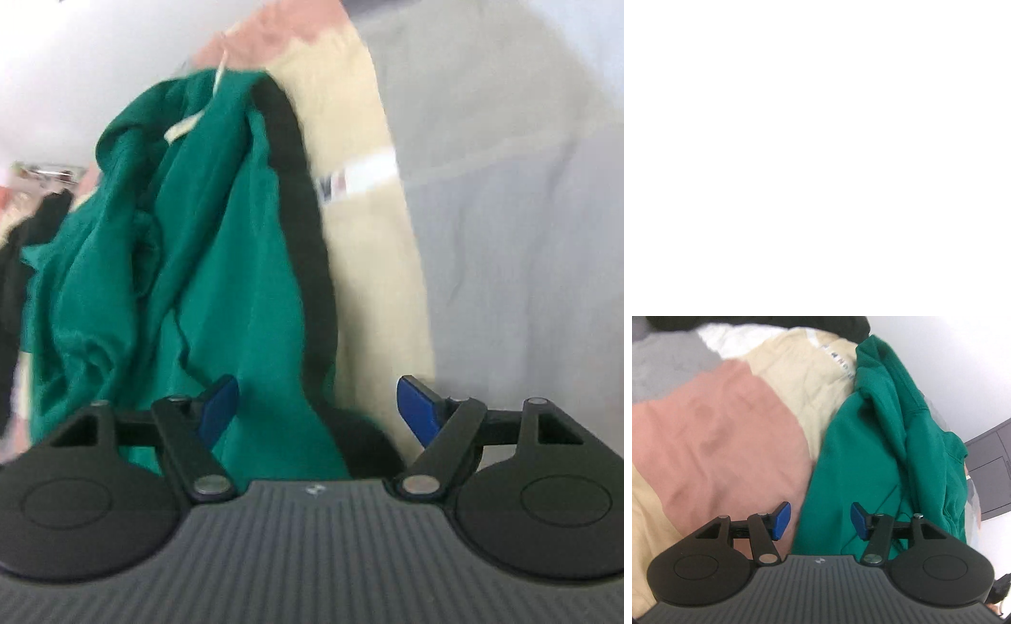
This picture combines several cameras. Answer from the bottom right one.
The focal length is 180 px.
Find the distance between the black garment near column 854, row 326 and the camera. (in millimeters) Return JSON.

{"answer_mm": 375}

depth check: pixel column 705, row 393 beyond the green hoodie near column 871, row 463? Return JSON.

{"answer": false}

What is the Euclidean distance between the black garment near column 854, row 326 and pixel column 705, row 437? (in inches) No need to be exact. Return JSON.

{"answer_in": 19}

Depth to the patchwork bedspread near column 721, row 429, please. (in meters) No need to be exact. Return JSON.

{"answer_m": 0.14}

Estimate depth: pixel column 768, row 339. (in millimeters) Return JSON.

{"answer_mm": 226}

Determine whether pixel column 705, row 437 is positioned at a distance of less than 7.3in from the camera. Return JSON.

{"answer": true}

